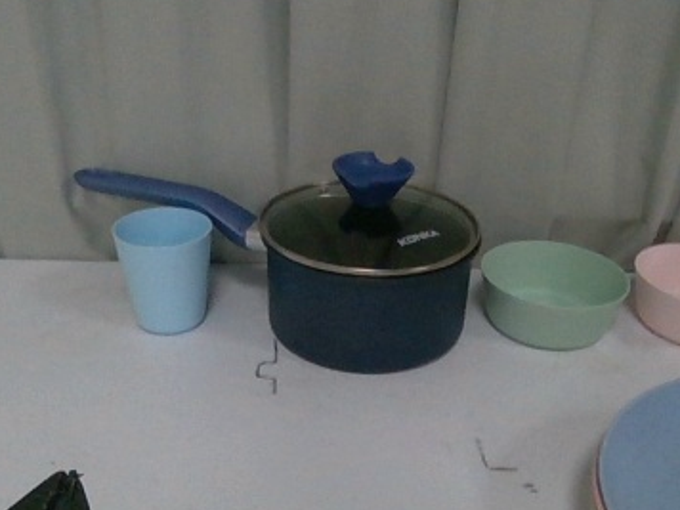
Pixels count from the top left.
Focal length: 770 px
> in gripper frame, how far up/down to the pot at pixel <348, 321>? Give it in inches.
Down 8.1 in.
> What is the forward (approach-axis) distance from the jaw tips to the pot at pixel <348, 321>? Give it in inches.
15.6 in.
